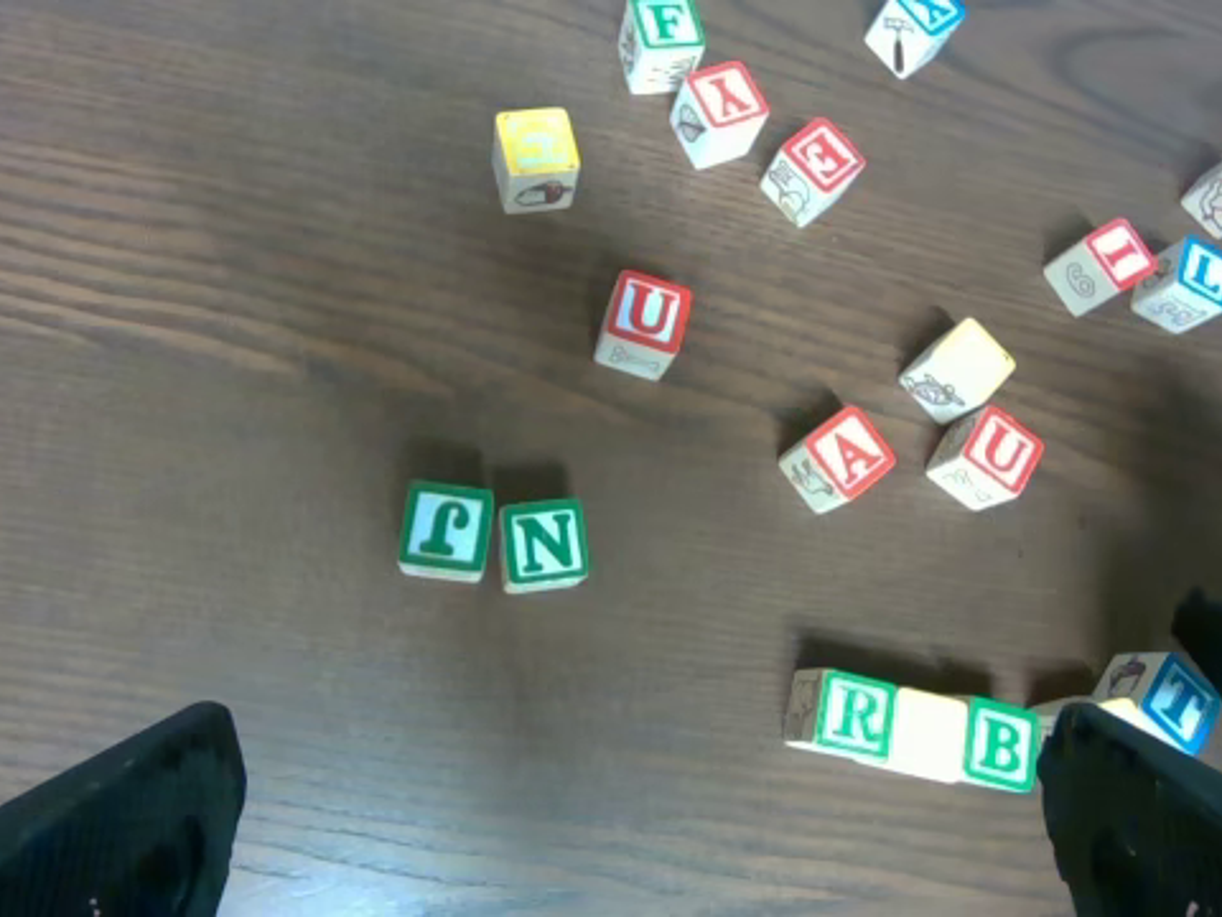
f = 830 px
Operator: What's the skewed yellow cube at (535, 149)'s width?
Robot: About 3.5 cm
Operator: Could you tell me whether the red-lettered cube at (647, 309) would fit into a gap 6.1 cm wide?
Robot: Yes
